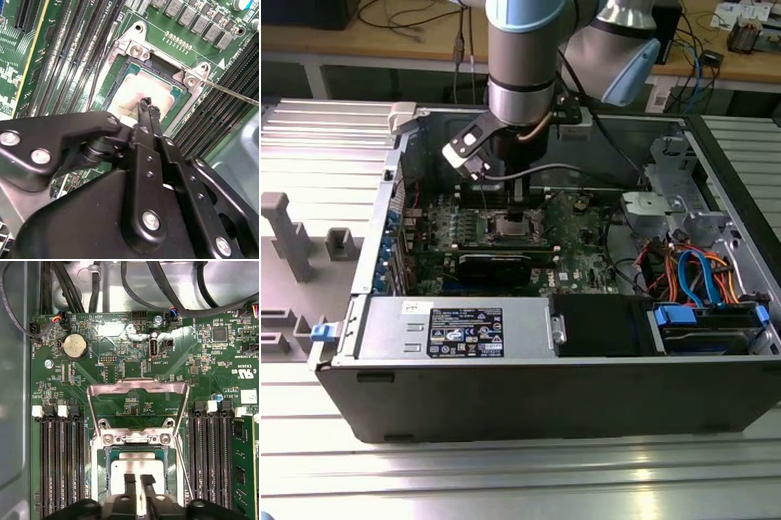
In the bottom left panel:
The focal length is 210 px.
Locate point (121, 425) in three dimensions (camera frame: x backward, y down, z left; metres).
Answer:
(-0.180, 0.029, 0.007)

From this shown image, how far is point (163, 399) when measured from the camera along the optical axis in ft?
0.592

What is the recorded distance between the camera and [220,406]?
16.6 cm

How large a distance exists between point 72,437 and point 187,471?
99 millimetres

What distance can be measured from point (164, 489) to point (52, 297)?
0.659 ft

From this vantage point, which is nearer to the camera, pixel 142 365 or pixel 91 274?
pixel 142 365

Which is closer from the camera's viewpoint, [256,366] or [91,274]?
[256,366]

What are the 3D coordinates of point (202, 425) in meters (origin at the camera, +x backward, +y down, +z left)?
(-0.176, 0.029, -0.060)

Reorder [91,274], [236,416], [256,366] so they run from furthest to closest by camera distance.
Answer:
[91,274]
[256,366]
[236,416]

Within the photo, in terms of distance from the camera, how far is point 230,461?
0.566 feet

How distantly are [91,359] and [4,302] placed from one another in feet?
0.245

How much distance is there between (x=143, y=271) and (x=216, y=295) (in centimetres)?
7.1

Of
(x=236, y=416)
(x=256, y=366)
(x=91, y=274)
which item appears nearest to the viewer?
(x=236, y=416)

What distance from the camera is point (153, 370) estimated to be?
18.2cm

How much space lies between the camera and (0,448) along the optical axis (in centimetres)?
14.2

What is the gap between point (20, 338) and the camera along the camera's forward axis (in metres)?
0.170

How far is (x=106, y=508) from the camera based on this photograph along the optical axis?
3.70 inches

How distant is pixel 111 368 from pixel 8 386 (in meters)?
0.081

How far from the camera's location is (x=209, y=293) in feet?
0.612

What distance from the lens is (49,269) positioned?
0.201 meters

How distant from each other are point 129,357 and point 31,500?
0.147 metres

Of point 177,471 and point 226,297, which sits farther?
point 226,297

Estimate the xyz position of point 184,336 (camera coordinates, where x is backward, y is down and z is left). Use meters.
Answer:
(-0.184, -0.046, -0.047)
